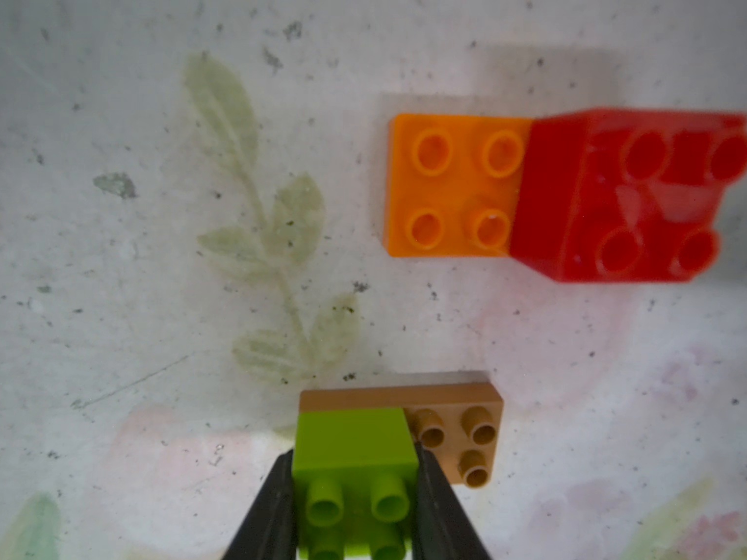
Q1. Find the gripper-frame vertical offset from the pointing axis to the green square lego @ column 354, row 470. (Unit: mm)
A1. up 13 mm

Q2. Would the orange lego @ column 455, row 158 remain out ahead of the end effector after it moves 8 mm forward?
A2. yes

Q3. In its own camera frame, must the tool tip rise or drop to point straight at the red square lego @ column 629, row 176?
A3. up

Q4. In the wrist view, how should the gripper be shifted to sit in line with the orange lego @ column 455, row 158, in mm?
A4. right 24 mm and up 78 mm

Q5. Please find the distance between the brown lego @ column 452, row 413 and the gripper's fingertips. (Unit: mm)
A5. 35 mm

